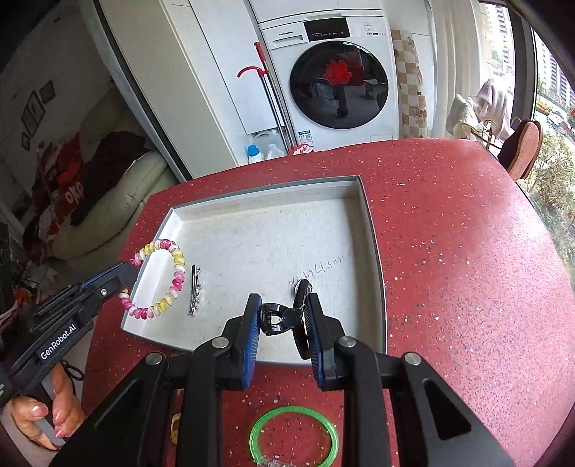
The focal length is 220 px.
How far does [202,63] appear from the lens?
2.176 ft

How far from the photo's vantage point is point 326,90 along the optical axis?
2.882ft

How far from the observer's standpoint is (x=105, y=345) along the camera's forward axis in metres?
0.247

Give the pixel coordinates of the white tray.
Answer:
(359, 200)

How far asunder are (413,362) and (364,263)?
0.526 ft

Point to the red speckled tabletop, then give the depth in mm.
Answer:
(467, 269), 174 mm

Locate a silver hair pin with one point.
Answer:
(194, 291)

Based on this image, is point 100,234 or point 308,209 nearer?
point 308,209

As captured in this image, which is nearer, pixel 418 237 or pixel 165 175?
pixel 418 237

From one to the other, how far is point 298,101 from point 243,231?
970 mm

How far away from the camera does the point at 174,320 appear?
0.238m

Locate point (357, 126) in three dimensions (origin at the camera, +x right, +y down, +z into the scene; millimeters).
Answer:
(409, -642, 1017)

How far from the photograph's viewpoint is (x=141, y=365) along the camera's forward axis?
6.0cm

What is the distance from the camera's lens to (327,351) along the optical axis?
0.075 metres

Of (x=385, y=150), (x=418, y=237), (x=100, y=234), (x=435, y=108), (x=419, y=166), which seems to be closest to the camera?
(x=418, y=237)

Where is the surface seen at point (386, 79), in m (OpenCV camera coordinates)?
(0.518, -0.823, 0.770)

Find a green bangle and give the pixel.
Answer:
(294, 436)

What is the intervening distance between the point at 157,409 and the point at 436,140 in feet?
1.616

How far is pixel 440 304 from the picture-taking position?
168mm

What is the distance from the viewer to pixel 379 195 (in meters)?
0.270

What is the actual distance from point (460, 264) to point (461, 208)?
92 mm
